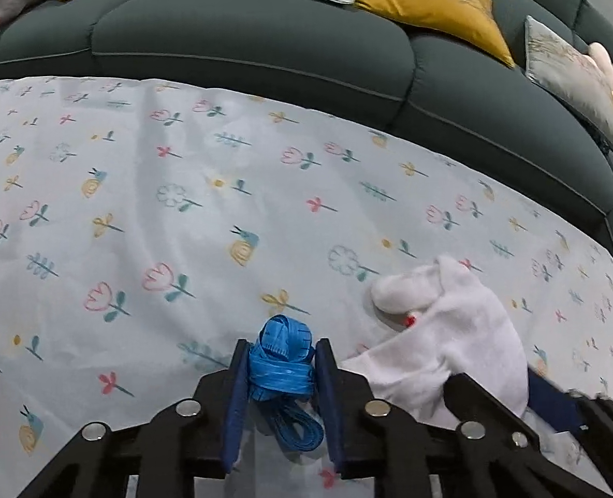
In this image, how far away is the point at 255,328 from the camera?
13.1 centimetres

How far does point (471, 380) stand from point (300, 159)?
0.503 ft

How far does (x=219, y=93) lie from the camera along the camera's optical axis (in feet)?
0.713

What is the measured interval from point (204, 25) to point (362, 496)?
69.2cm

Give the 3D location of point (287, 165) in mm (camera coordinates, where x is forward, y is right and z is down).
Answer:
(187, -11, -50)

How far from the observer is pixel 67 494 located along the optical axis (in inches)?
1.58

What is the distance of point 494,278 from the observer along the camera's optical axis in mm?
176

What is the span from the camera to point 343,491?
10.0cm

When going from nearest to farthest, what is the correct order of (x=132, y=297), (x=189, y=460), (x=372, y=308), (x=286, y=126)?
(x=189, y=460)
(x=132, y=297)
(x=372, y=308)
(x=286, y=126)

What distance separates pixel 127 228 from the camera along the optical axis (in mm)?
141

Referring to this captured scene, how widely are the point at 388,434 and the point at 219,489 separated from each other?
74 millimetres

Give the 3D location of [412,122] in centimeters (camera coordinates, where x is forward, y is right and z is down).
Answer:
(58.4, 21.6, -25.4)

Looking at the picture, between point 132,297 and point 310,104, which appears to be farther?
point 310,104

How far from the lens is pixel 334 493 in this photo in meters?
0.099

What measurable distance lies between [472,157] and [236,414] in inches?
27.41

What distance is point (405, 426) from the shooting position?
0.068 metres

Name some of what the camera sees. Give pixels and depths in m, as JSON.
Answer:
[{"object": "blue ribbon", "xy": [281, 358], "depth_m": 0.104}, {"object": "dark green sofa", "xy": [261, 47], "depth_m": 0.503}, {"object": "flower-print cloth", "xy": [126, 219], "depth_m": 0.144}]

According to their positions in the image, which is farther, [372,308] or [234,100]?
[234,100]
